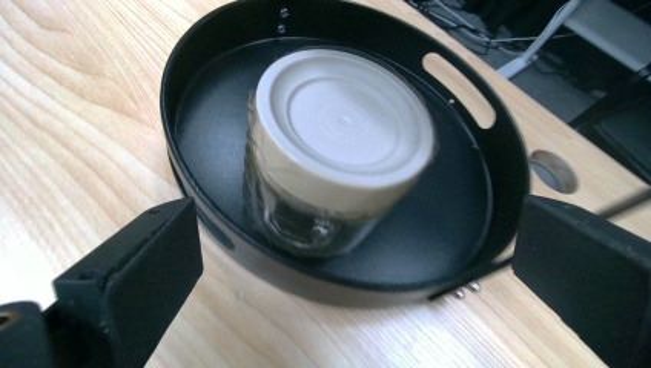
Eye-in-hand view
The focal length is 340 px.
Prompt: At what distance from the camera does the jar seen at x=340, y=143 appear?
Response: 5.5 inches

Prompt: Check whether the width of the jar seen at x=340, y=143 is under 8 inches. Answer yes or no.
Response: yes

